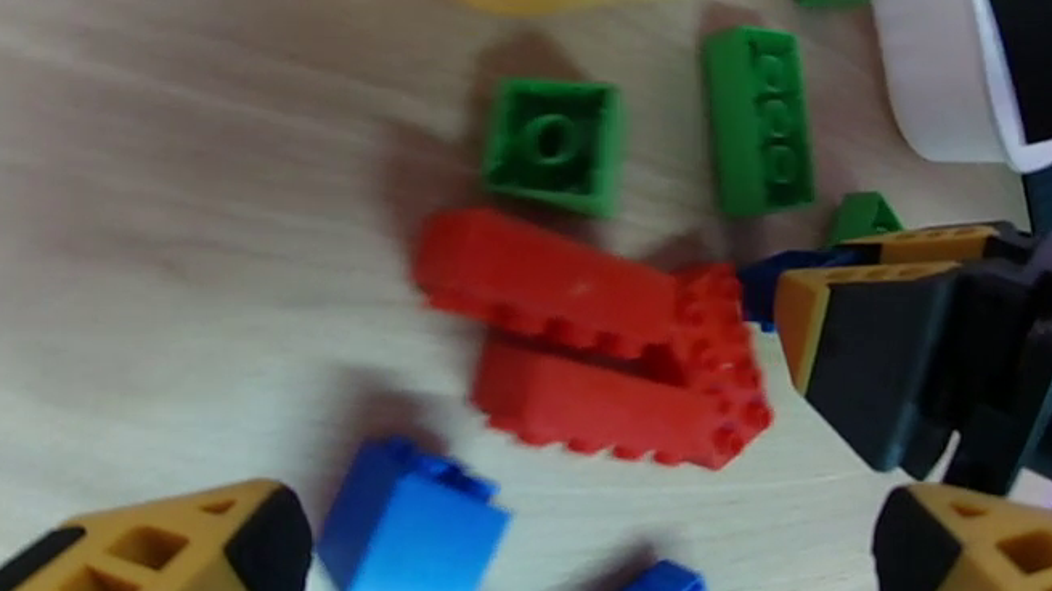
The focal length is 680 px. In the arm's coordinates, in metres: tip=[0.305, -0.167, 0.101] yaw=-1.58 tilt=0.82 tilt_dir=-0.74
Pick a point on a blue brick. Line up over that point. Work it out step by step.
Blue brick: pixel (415, 532)
Where the gripper would land: (384, 413)
Offset right in the picture: about -0.005 m (measured parallel to the ground, though from here the point appears right of the landing spot)
Offset up in the picture: about -0.023 m
Picture right, in the arm's axes = (cos(yaw), sin(yaw)) = (cos(-1.58), sin(-1.58)) = (-0.009, -1.000)
Picture up, in the arm's axes = (-sin(yaw), cos(yaw)) = (1.000, -0.009)
Move = offset right * picture right + offset up * picture up = -0.005 * (-0.009, -1.000) + (-0.023) * (1.000, -0.009) = (-0.023, 0.005) m
New position = tip + move = (0.305, -0.167) + (-0.023, 0.005) = (0.282, -0.162) m
Length of the move = sqrt((-0.023)^2 + 0.005^2) = 0.024 m
Lined up before the move (within 0.02 m)? 0.024 >= 0.02, so no
